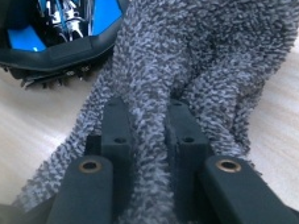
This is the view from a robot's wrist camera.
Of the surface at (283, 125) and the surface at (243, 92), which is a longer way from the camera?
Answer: surface at (283, 125)
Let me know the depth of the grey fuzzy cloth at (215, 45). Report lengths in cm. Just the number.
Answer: 10.1
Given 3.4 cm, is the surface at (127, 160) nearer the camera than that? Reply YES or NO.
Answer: NO
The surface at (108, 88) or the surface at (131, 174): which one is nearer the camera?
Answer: surface at (131, 174)
